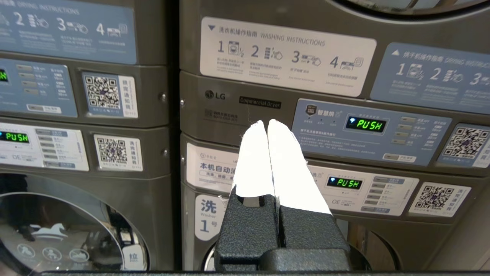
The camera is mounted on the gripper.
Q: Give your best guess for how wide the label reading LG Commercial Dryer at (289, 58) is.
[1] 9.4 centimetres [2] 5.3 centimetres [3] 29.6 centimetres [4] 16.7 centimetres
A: 1
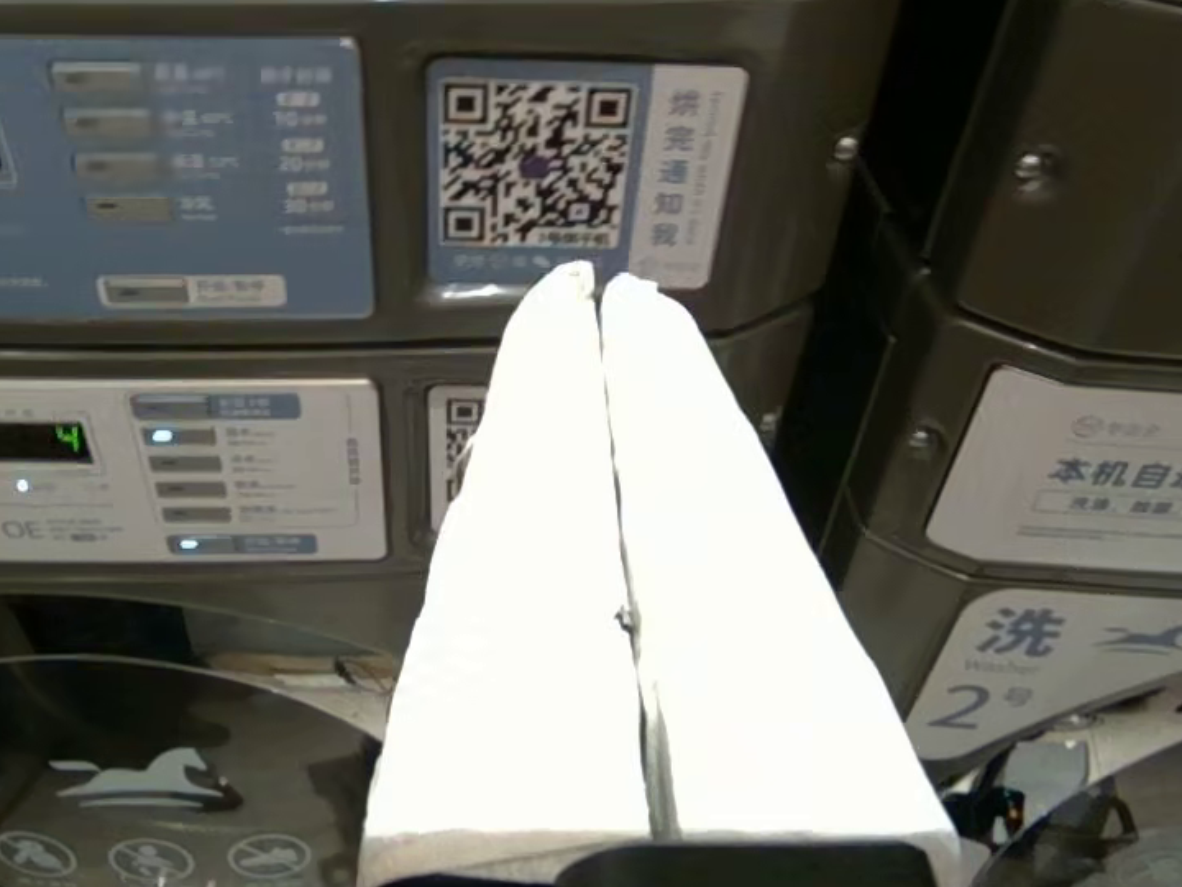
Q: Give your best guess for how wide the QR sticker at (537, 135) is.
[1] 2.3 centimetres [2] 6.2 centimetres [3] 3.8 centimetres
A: 2
